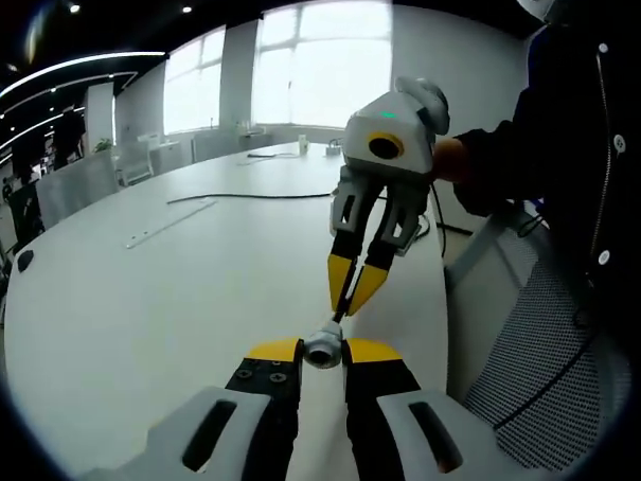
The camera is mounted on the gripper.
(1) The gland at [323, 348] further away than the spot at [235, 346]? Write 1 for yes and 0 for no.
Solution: 0
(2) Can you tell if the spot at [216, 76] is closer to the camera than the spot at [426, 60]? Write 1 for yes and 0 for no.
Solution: 0
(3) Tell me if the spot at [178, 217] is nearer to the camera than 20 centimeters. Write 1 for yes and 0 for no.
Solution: 0
